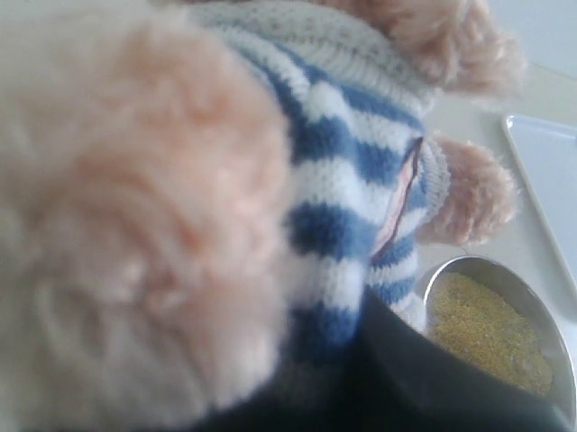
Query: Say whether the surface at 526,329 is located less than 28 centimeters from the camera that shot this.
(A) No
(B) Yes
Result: A
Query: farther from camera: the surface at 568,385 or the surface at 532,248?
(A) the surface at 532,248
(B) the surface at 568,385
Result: A
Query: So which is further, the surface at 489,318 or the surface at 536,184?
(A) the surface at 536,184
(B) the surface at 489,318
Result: A
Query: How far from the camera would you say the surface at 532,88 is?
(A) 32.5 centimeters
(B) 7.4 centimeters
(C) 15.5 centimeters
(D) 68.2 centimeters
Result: D
